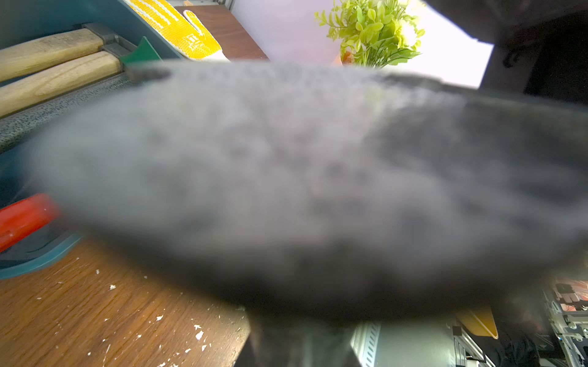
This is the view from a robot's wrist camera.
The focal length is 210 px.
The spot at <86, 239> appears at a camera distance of 25.1 cm.
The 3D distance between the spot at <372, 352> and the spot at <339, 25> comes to 70.1 cm.
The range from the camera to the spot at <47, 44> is 25.4 cm.
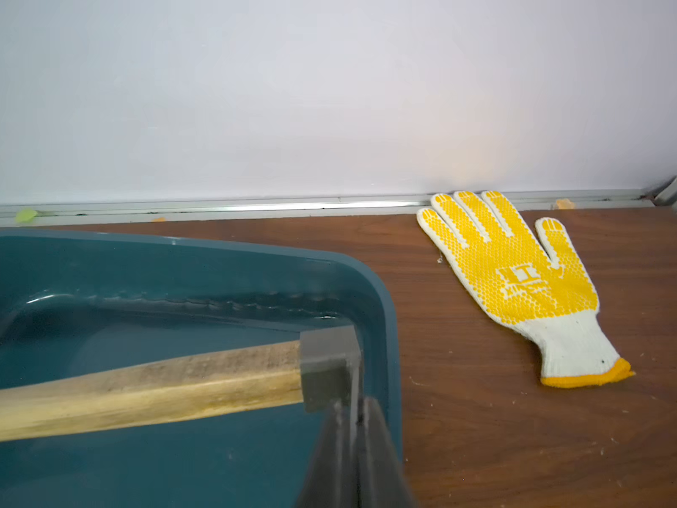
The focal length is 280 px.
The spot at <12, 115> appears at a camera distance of 26.9 cm.
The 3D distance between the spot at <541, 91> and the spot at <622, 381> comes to 23.6 cm.
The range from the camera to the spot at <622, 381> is 22.0 cm.
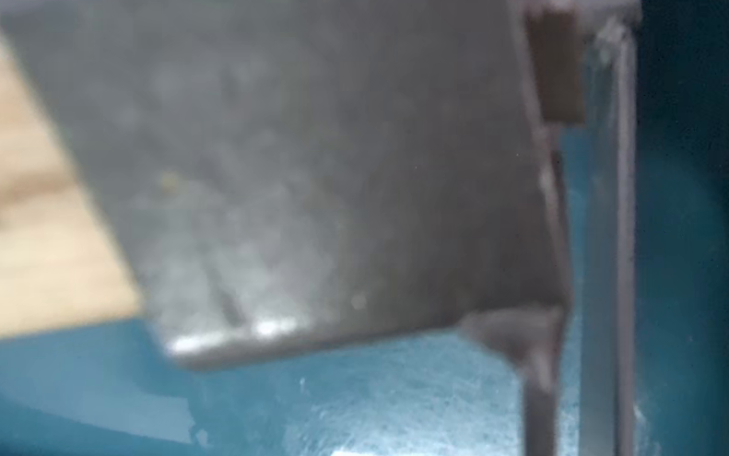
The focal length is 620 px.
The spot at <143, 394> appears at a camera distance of 19.2 cm.
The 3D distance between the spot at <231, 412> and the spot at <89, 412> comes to 4.5 cm.
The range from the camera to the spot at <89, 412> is 20.1 cm.
